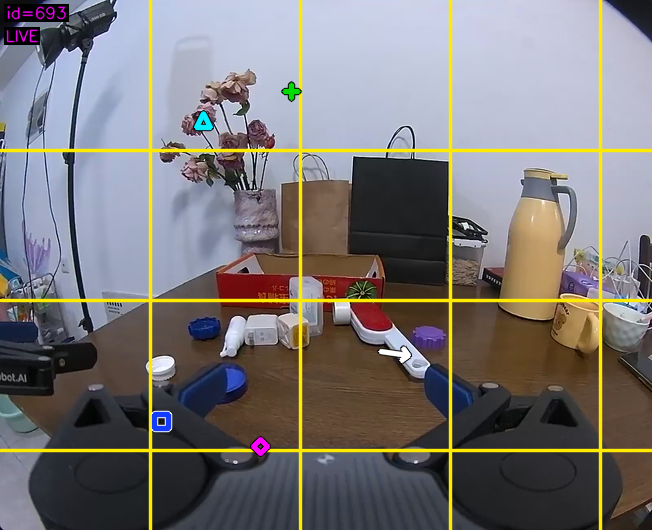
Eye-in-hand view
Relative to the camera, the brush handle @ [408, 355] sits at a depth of 14.8 inches.
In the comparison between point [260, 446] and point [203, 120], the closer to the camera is point [260, 446].
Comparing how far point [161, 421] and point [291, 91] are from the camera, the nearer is point [161, 421].
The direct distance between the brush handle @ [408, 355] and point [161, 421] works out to 13.6 inches.
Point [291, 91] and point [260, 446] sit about 37.0 inches from each other.
